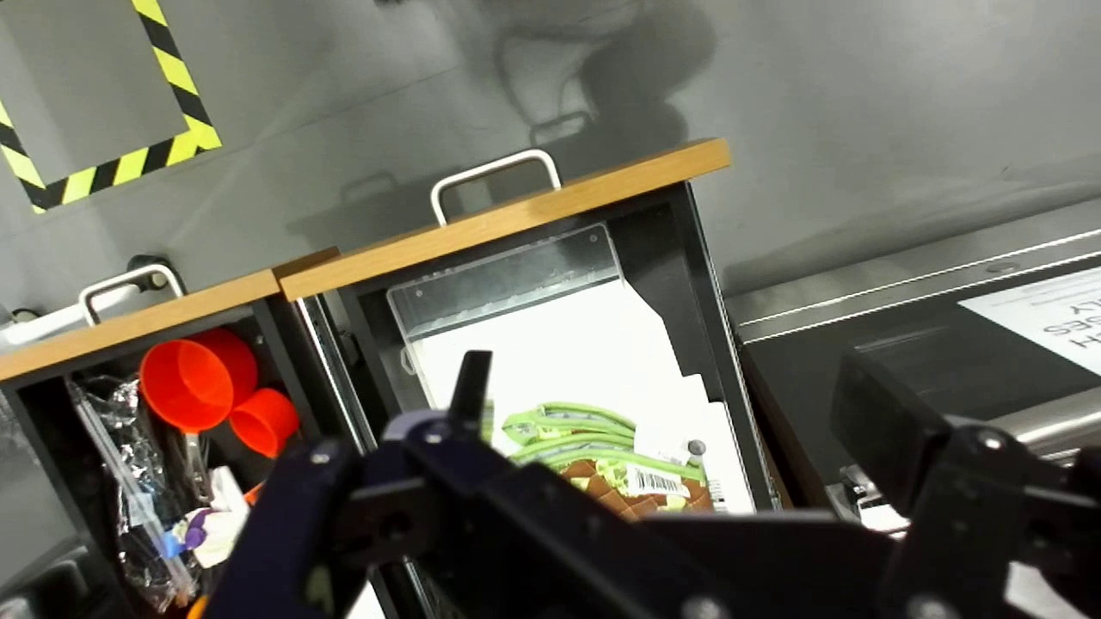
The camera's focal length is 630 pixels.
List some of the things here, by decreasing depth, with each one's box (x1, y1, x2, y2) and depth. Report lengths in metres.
- white paper sign: [960, 267, 1101, 375], 0.717 m
- clear plastic bag: [66, 377, 200, 613], 0.613 m
- red plastic cup: [139, 328, 258, 433], 0.608 m
- red plastic cup: [229, 389, 299, 458], 0.559 m
- white paper sign: [633, 423, 691, 466], 0.543 m

